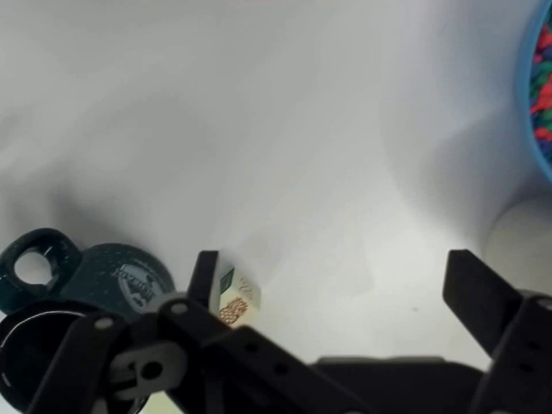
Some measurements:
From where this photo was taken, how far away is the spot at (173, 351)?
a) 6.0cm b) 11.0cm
b
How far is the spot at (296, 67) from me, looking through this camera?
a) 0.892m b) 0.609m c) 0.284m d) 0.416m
c
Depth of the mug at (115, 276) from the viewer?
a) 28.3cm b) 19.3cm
a
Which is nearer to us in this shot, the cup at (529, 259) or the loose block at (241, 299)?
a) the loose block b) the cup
b
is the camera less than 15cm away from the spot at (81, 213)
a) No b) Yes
a
